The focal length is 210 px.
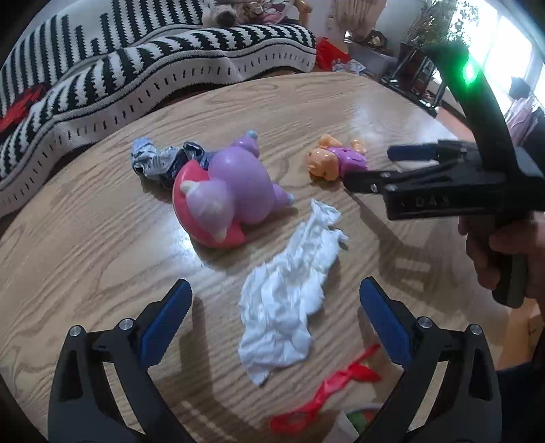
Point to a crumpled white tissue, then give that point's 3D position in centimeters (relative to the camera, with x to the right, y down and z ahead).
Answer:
(290,293), at (0.9, 3.8, 10.6)

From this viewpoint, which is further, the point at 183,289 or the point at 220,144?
the point at 220,144

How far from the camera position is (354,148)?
179 mm

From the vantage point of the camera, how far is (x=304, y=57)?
0.698 meters

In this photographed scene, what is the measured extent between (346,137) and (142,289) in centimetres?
25.4

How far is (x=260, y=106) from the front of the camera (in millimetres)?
244

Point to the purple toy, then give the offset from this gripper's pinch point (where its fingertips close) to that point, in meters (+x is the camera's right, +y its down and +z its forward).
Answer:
(232, 198), offset (-0.024, -0.048, -0.011)

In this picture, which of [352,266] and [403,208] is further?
[352,266]

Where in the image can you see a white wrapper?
(354,419)

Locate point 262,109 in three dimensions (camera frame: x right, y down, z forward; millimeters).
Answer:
(-13, -143, 240)

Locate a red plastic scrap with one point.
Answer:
(327, 392)

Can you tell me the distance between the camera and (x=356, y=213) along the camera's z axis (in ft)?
0.548

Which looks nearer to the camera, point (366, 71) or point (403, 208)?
point (403, 208)

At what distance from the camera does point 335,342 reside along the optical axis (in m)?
0.113

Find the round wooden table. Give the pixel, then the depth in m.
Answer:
(102, 245), 0.129 m

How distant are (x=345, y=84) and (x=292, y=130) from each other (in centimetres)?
23.8

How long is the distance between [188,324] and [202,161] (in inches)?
4.20

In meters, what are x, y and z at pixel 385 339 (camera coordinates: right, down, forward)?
(0.052, 0.055, 0.075)

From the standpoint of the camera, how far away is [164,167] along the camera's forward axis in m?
0.140

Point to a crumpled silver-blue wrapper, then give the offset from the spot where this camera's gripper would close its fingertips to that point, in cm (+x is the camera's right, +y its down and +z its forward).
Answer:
(160, 160), offset (-8.6, -8.1, 0.9)

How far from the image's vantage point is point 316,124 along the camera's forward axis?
232 mm

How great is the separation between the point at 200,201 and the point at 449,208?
0.142 metres

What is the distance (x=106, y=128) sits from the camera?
16.44 inches
